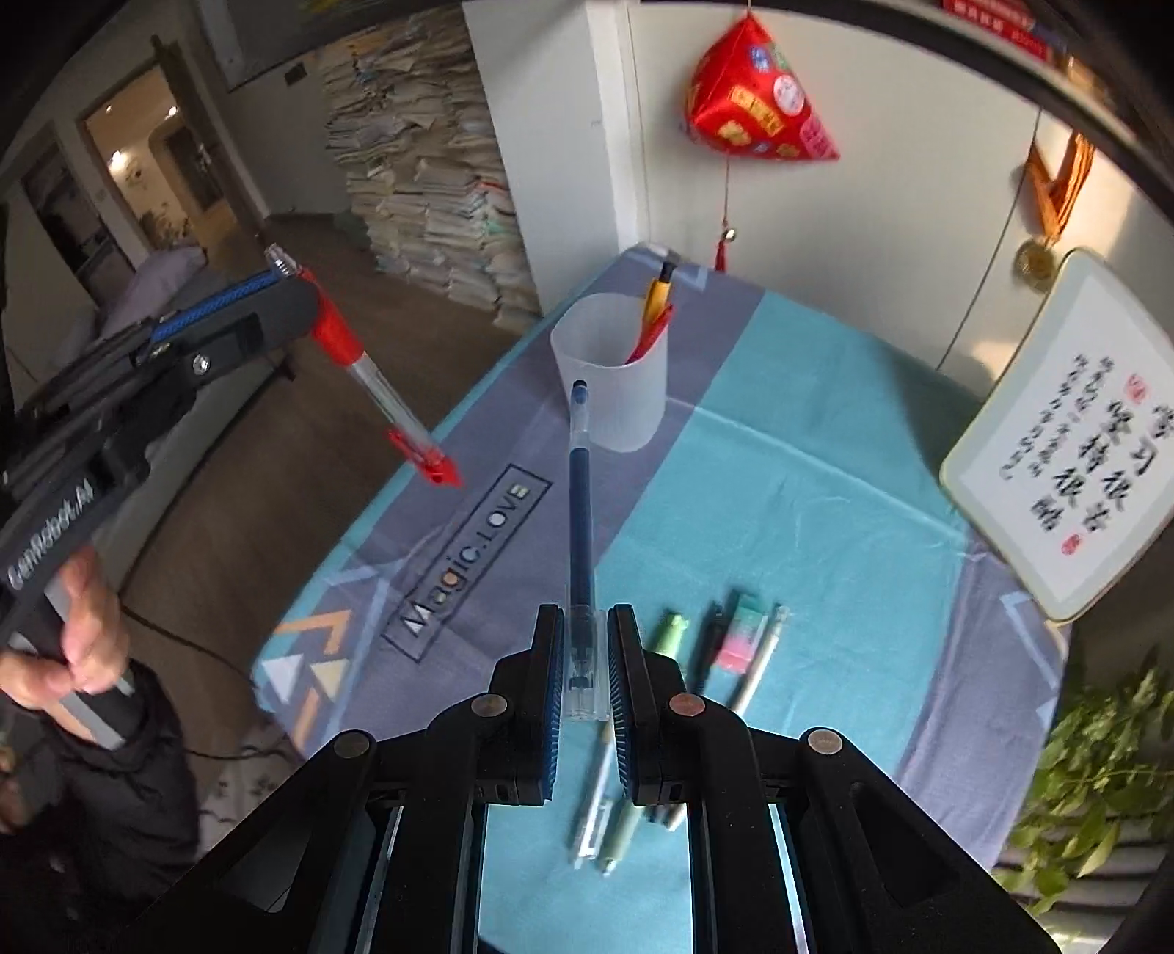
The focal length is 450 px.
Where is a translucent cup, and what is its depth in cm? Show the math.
Position in the image: (593, 339)
Endpoints: (559, 370), (666, 373)
Apparent span = √((666 - 559)² + (373 - 370)²) = 107 px
True span ≈ 7.0 cm
Distance from the camera = focal length × true span / apparent span = 450 × 7.0 / 107 = 29.4 cm
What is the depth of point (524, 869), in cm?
21.0
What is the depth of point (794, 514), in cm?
29.6
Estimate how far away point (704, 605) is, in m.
0.277
